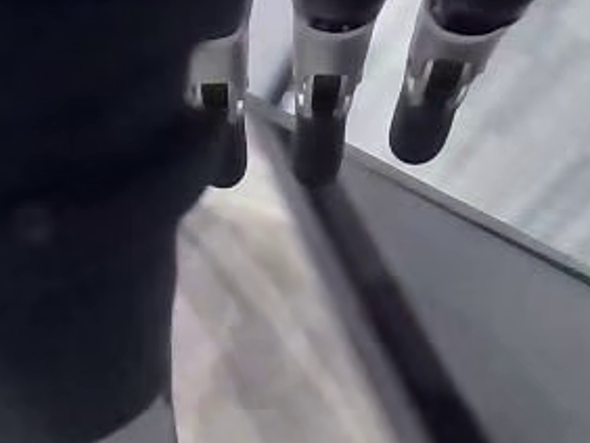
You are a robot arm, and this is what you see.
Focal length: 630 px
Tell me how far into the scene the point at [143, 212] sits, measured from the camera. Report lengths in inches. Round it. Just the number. 2
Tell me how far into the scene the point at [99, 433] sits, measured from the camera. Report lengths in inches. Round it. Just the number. 2
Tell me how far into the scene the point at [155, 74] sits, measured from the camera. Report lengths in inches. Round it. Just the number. 2
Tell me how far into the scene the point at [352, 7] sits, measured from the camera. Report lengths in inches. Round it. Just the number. 5
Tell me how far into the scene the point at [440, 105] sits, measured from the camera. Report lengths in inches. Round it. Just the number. 7
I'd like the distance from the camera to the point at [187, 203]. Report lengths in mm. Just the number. 62
